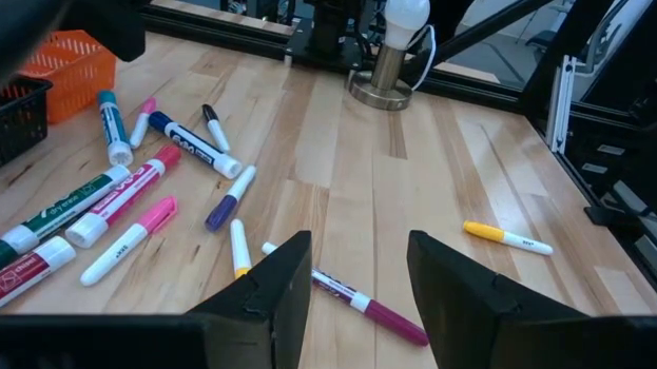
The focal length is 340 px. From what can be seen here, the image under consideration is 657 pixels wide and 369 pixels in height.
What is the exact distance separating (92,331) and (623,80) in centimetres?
311.0

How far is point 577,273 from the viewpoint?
1.030 ft

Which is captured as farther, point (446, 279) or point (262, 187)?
point (262, 187)

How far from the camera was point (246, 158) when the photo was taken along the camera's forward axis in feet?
1.153

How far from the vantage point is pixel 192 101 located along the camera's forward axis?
1.364 ft

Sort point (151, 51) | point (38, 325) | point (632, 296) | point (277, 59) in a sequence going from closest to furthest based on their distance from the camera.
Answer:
point (38, 325) < point (632, 296) < point (151, 51) < point (277, 59)

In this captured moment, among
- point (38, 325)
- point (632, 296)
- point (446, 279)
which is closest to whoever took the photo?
point (38, 325)

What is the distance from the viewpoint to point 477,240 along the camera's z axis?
32.3cm

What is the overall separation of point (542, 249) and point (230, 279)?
0.285 metres

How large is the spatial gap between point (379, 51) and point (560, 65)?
0.288 metres

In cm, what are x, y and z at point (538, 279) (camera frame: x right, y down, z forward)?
(18.7, 8.5, 29.9)

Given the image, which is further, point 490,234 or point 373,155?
point 373,155

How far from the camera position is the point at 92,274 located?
218 millimetres

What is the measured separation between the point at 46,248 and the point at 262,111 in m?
0.269

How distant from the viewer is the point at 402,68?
0.552 metres

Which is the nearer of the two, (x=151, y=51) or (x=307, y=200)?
(x=307, y=200)

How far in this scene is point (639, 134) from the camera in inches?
22.95

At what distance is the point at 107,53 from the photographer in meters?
0.370

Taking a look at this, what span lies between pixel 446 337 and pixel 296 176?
0.904ft

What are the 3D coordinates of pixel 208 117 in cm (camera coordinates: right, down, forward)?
(-13.4, -7.4, 38.1)

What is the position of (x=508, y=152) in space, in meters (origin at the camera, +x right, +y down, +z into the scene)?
(0.251, -0.045, 0.471)

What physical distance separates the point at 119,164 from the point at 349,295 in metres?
0.218

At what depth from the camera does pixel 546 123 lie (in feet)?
1.802
